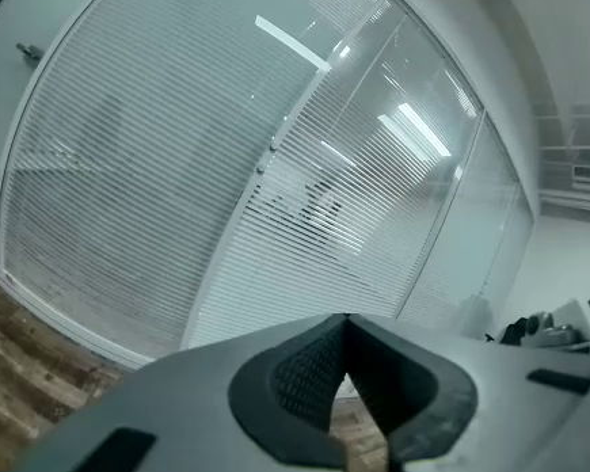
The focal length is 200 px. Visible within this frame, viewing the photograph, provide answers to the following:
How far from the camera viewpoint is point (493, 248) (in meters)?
1.513

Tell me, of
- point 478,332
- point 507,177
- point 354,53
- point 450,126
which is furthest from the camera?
point 478,332

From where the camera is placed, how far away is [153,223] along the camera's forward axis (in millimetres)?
753

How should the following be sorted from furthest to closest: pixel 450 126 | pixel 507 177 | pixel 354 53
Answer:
pixel 507 177, pixel 450 126, pixel 354 53

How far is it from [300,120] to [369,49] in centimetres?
56.4

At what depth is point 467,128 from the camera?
3.380 feet

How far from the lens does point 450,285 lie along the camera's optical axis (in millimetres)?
1381

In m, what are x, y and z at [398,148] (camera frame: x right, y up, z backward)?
(0.539, 0.467, -0.932)

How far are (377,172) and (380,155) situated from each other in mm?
93

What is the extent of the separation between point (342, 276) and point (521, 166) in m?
2.552

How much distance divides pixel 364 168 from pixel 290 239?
1.601 feet

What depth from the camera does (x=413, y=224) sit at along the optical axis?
3.589ft

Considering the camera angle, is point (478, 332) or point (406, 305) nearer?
point (406, 305)

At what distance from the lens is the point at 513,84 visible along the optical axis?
1052 millimetres

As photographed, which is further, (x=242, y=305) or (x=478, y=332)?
(x=478, y=332)

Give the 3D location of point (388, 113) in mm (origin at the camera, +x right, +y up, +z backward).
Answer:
(463, 636, -862)

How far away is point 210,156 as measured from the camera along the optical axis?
742mm

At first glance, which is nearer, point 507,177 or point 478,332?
point 507,177

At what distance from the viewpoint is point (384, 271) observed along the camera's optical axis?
1120 mm

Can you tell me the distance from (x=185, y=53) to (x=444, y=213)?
1667 mm

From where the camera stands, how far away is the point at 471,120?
3.356 ft

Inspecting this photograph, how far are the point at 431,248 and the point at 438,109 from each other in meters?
0.948

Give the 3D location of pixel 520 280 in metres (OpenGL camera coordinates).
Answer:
(3.440, -0.848, -2.024)
